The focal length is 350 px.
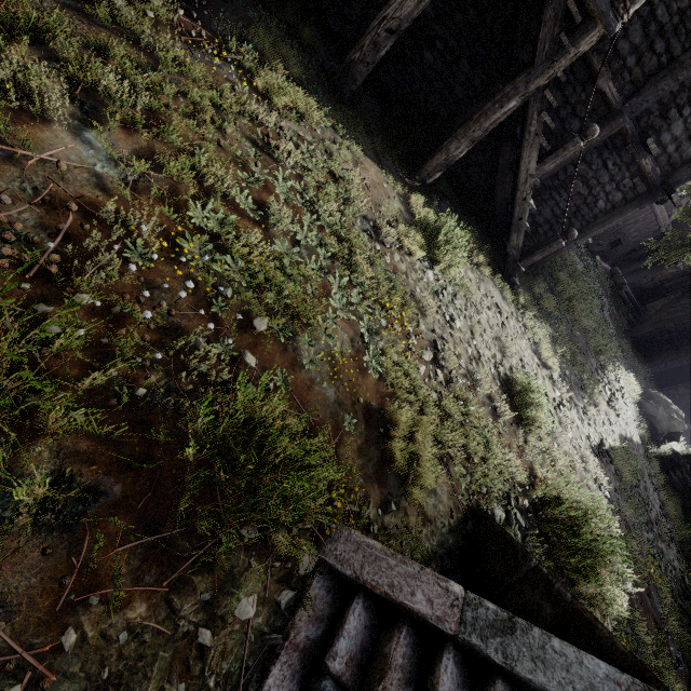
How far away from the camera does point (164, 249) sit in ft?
9.30

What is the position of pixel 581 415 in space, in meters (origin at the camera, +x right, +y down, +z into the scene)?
(6.22, 1.84, 9.11)

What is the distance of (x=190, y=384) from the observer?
242cm

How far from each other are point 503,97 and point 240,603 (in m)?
8.25

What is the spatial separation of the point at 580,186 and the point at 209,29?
916 centimetres

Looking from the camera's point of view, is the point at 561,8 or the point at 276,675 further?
the point at 561,8

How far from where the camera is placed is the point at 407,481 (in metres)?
3.55

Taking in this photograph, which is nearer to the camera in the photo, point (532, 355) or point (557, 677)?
point (557, 677)

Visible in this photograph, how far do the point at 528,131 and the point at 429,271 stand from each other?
3539mm

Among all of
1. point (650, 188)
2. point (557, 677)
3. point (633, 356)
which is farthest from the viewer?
point (633, 356)

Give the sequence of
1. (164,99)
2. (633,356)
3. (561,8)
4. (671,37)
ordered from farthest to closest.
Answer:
1. (633,356)
2. (671,37)
3. (561,8)
4. (164,99)

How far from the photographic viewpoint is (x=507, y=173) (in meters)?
9.09

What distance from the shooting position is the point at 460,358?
5672 mm

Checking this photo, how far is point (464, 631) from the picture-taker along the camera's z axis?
2270 millimetres

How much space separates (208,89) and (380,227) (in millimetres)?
2906

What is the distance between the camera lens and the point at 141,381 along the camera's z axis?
2.32m

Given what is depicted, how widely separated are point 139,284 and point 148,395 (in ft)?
2.87

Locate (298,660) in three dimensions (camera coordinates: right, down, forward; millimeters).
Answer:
(-304, 2037, 2236)

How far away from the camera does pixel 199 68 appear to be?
4.02 meters

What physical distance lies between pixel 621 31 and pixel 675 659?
12508mm

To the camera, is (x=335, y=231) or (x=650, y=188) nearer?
(x=335, y=231)

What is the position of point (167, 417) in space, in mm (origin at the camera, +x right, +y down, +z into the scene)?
(-1204, 487, 2342)

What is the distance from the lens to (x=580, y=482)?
21.9 feet
